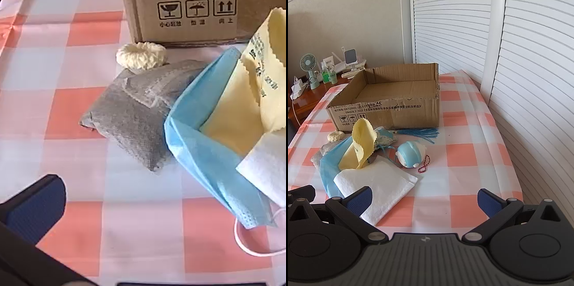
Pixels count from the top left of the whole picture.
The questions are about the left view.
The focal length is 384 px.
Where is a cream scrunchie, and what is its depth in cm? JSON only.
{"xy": [142, 56], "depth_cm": 32.4}
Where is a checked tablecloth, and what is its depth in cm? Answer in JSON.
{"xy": [72, 61], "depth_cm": 35.7}
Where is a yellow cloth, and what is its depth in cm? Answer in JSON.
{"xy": [278, 76], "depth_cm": 25.6}
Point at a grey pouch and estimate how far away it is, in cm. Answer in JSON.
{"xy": [134, 113], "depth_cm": 28.9}
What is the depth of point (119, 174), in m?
0.275
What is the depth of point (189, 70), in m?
0.302
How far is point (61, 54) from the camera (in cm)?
36.2
